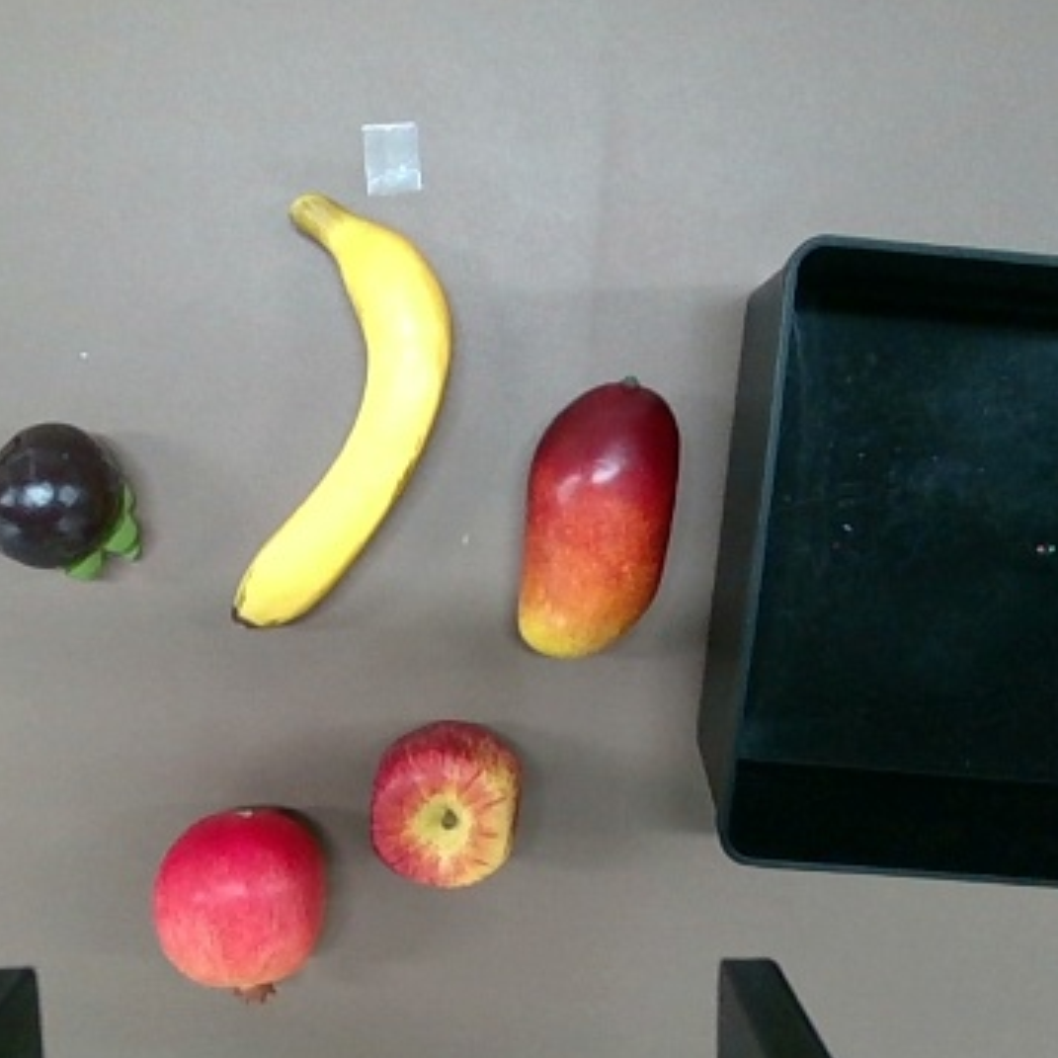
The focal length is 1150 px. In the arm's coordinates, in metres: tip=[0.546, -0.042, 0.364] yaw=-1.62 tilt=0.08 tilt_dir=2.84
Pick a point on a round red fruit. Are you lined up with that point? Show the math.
Round red fruit: at (238, 899)
Spot straight below the gripper: (454, 554)
Gap right in the picture ≈ -0.092 m
Gap up in the picture ≈ -0.137 m
Picture right, in the arm's axes = (cos(yaw), sin(yaw)) = (cos(-1.62), sin(-1.62)) = (-0.049, -0.999)
Picture up, in the arm's axes = (-sin(yaw), cos(yaw)) = (0.999, -0.049)
Move = gap right × picture right + gap up × picture up = -0.092 × (-0.049, -0.999) + (-0.137) × (0.999, -0.049) = (-0.132, 0.099) m
Goal = tip + move = (0.546, -0.042) + (-0.132, 0.099) = (0.414, 0.057) m
Distance to move = √((-0.132)² + 0.099²) = 0.165 m
Lined up (within 0.02 m)? 0.165 ≥ 0.02, so no
